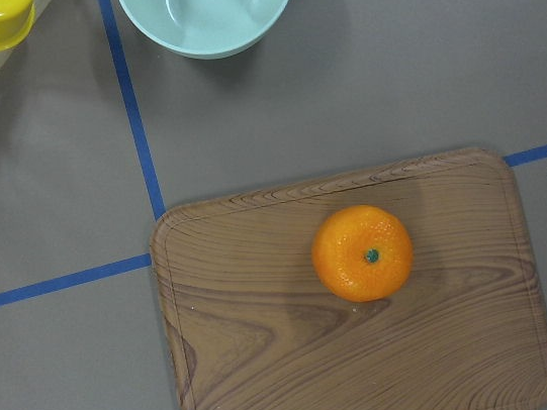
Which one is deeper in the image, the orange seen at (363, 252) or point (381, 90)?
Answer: point (381, 90)
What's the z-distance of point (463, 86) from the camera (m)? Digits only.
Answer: 0.405
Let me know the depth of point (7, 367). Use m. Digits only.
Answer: 0.376
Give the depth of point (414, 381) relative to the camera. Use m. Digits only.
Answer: 0.371
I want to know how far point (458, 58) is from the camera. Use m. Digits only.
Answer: 0.406
